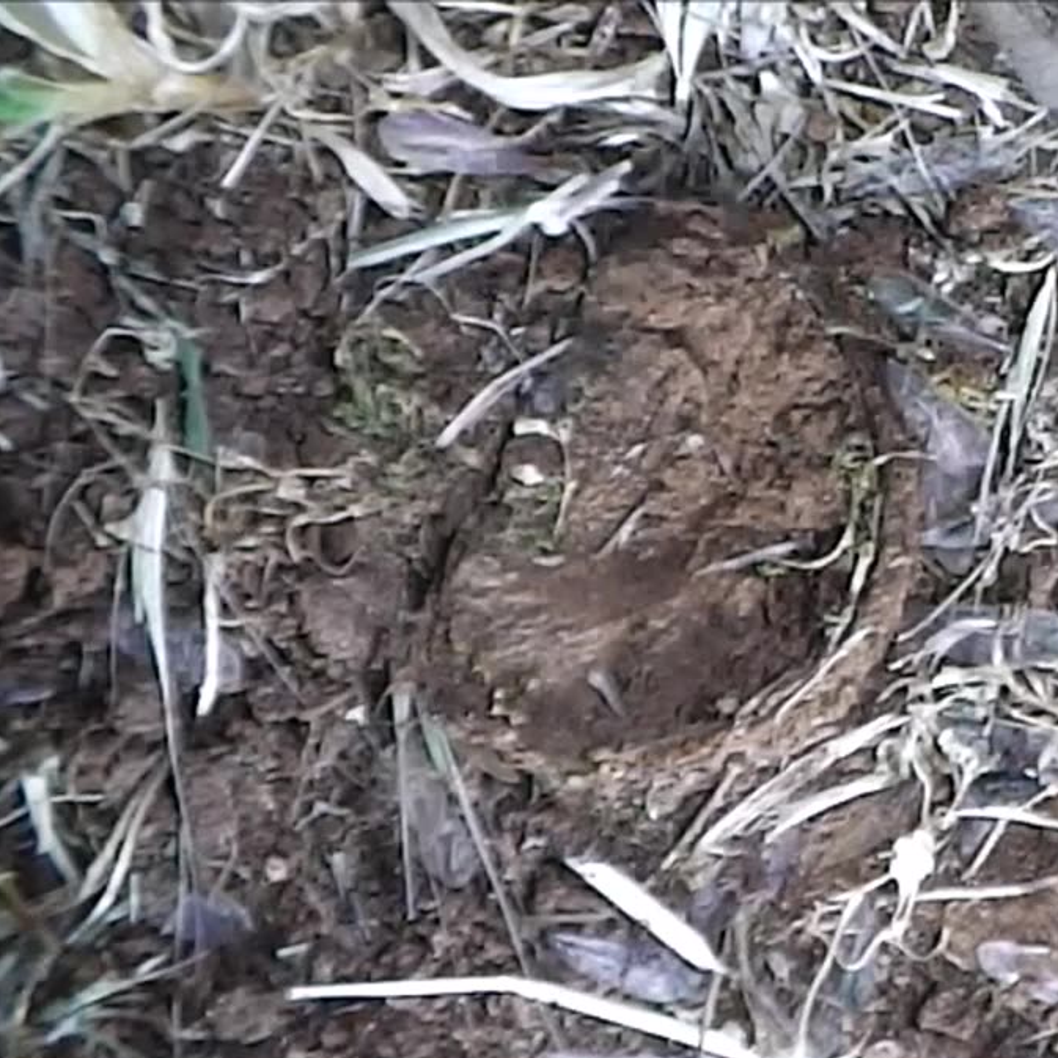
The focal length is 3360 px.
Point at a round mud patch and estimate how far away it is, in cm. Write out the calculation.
Position in the image: (659, 513)
Endpoints: (543, 758), (767, 250)
Size in pixels = √((767 − 543)² + (758 − 250)²) = 555 px
True size ≈ 5.0 cm
Depth = focal length × true size / size in pixels = 3360 × 5.0 / 555 = 30.3 cm
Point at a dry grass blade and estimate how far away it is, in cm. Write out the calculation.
Position in the image: (648, 912)
Endpoints: (573, 857), (725, 972)
Size in pixels = √((725 − 573)² + (972 − 857)²) = 191 px
True size ≈ 1.7 cm
Depth = focal length × true size / size in pixels = 3360 × 1.7 / 191 = 29.9 cm
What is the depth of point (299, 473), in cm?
29.8
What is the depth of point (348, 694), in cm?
30.0
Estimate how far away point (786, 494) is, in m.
0.301
